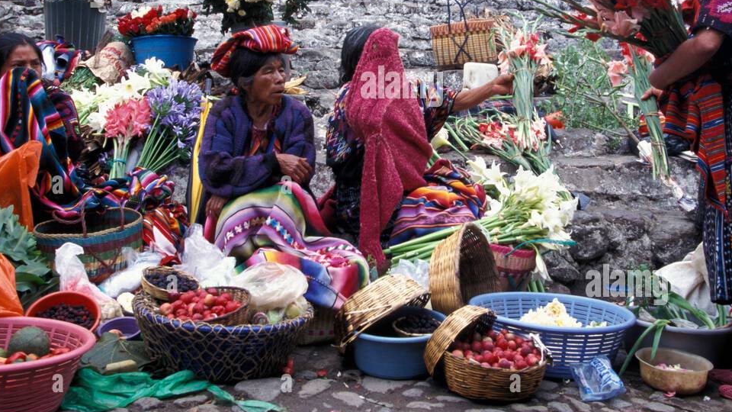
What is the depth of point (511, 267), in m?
3.63
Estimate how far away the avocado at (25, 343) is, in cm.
251.0
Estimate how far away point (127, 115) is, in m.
4.62
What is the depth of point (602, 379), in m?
2.82
